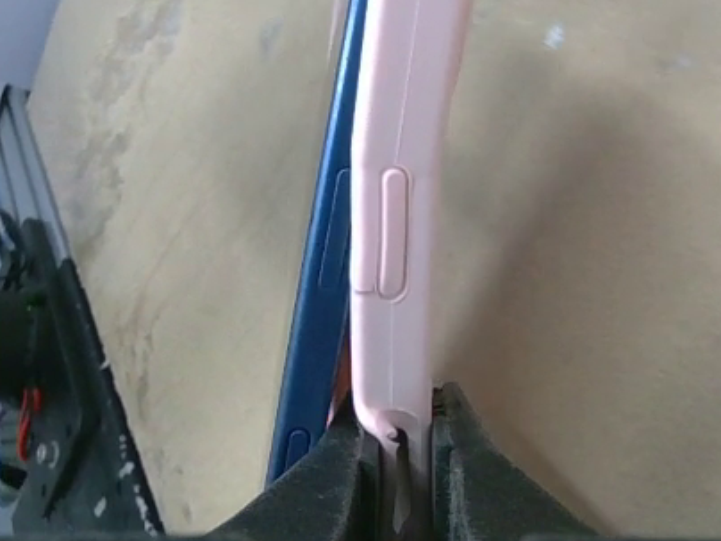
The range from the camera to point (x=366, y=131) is 9.7 cm.
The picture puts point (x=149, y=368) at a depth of 34.9 cm.
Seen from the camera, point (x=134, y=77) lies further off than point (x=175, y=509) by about 12.4 cm.
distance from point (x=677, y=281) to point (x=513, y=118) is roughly 6.5 cm
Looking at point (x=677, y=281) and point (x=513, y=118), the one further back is point (x=513, y=118).
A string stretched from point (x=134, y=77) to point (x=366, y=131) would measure 36.3 cm.
